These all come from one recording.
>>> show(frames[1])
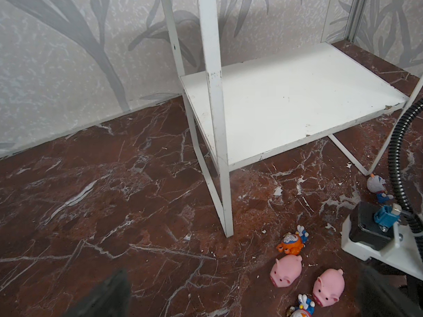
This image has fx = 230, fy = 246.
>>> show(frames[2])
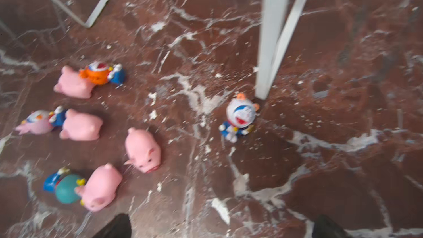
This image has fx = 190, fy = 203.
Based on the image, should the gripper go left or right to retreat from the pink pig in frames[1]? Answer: Left
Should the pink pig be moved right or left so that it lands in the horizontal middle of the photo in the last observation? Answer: Right
